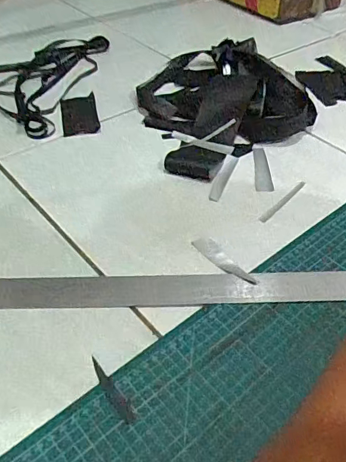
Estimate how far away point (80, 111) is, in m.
0.668
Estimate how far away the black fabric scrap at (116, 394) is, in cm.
36.2
